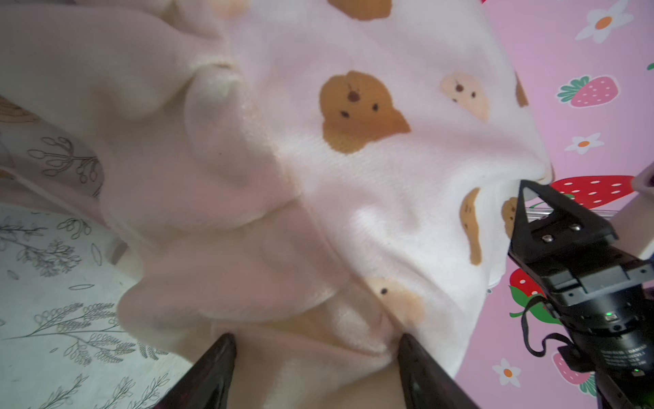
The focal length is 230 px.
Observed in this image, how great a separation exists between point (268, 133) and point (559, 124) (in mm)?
749

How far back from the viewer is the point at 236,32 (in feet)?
0.253

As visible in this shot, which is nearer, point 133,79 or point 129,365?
point 133,79

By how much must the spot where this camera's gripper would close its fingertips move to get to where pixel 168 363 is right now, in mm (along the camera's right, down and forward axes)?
(-122, 64, 87)

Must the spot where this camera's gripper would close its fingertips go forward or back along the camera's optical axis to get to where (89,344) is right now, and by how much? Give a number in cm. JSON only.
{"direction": "forward", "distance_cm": 4.6}

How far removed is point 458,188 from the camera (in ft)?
0.337

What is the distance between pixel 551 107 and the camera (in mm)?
507

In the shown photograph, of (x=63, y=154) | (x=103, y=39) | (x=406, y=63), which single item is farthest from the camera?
(x=63, y=154)

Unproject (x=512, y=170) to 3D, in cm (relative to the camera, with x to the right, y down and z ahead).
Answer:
(10.9, -2.2, 12.9)

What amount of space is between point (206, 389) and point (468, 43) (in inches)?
7.73

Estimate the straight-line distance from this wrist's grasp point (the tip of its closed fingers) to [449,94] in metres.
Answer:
0.127

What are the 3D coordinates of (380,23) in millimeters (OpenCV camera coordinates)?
(27, -78, 101)

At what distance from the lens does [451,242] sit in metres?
0.101

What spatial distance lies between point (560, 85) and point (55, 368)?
2.642 ft

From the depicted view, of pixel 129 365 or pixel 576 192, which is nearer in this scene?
pixel 129 365

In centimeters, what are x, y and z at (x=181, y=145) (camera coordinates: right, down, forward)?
(-5.0, -2.2, 8.3)

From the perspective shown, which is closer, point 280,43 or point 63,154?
point 280,43

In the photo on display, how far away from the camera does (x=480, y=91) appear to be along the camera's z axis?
13.2cm

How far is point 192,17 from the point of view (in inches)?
2.89

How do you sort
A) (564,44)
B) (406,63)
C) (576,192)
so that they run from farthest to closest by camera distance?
(576,192), (564,44), (406,63)

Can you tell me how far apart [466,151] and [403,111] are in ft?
0.123

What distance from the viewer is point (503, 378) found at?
2.026ft

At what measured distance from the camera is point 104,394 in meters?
0.148

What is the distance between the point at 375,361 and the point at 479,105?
5.39 inches

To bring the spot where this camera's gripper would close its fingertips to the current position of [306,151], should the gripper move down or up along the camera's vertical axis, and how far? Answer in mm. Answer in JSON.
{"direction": "up", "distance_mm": 70}

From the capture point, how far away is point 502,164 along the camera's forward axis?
0.121 metres
